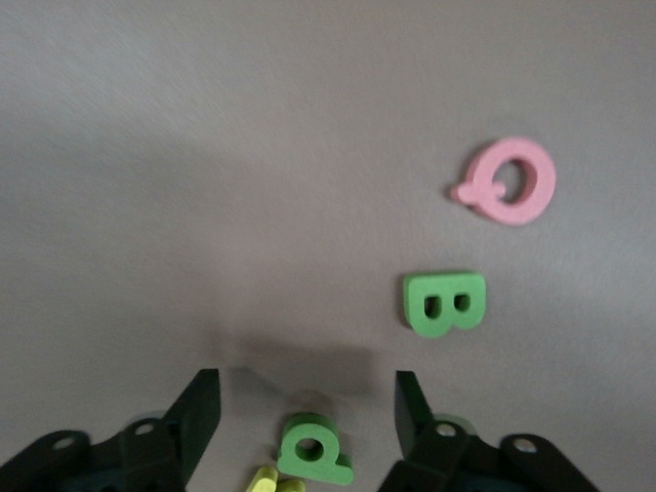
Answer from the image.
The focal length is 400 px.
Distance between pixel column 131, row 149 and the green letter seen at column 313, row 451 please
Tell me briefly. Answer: Best guess: 14.4 cm.
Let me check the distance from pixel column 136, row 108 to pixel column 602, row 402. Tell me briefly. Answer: ~23.2 cm
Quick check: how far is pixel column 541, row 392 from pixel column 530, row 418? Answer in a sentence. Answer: That's roughly 1.3 cm.
